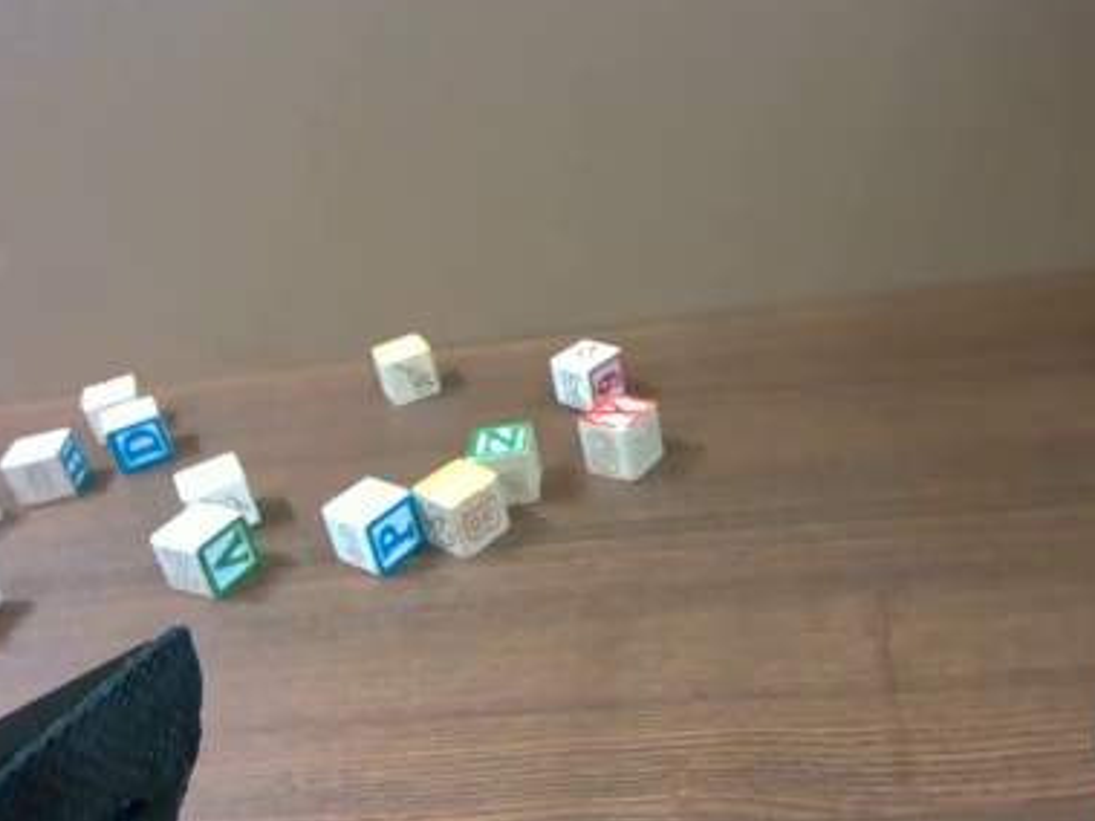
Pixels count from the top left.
Question: If a spotlight sweeping sideways lit the green-faced cube at [203, 544] first and then the pale wooden cube at [460, 492], which way was it moving, left or right?
Answer: Right

Question: If the image were mirrored left-to-right, which side would the pale wooden cube at [460, 492] be on relative to the green-faced cube at [203, 544], right or left?
Answer: Left

